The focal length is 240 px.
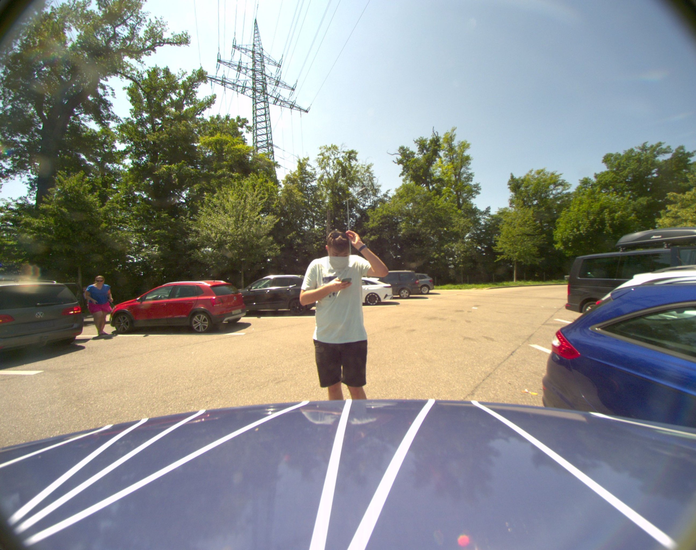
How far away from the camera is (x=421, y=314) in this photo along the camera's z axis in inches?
380

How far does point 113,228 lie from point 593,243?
38760 millimetres

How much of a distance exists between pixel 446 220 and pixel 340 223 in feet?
41.2

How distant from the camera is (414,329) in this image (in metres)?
7.13

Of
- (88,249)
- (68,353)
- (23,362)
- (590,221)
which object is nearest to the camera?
(23,362)

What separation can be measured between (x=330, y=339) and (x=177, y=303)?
6.78m

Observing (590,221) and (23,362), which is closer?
(23,362)

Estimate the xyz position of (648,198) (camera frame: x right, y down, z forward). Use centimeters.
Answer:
(5256, -1399, 4298)

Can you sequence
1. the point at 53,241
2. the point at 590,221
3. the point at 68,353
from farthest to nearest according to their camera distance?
the point at 590,221 > the point at 53,241 > the point at 68,353

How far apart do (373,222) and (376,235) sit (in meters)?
2.46

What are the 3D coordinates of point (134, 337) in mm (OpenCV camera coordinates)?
(-6340, 1763, 7225)

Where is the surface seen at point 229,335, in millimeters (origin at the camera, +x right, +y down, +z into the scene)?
(-3498, 1682, 7136)

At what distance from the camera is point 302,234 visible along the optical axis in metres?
30.7

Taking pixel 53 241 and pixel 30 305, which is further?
pixel 53 241

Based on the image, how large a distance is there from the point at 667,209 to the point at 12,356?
28.2 m

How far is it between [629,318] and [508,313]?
9089mm

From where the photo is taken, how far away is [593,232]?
23.9m

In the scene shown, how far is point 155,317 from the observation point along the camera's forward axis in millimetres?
6947

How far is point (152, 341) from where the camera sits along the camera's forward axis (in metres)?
6.73

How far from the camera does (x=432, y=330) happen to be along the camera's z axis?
6.93m

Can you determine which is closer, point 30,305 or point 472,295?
point 30,305

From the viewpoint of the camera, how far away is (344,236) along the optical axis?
95.9 ft

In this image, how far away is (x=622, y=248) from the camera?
20.1ft
